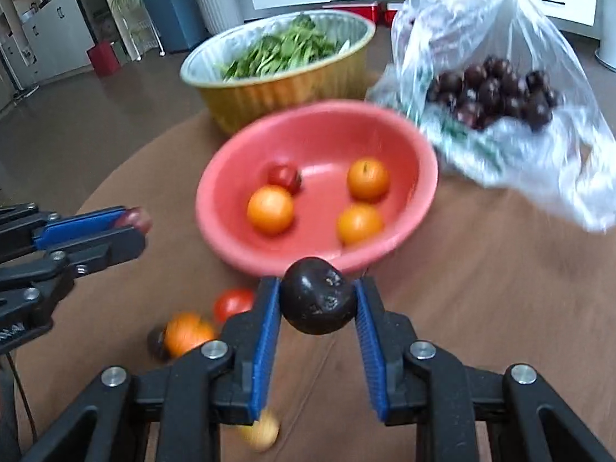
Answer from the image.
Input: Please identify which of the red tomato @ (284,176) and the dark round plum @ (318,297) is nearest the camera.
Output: dark round plum
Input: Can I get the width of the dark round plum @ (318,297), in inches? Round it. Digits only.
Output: 1
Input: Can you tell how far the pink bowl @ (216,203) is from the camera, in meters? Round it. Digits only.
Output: 0.27
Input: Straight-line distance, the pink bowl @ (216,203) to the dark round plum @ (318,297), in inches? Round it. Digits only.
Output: 7
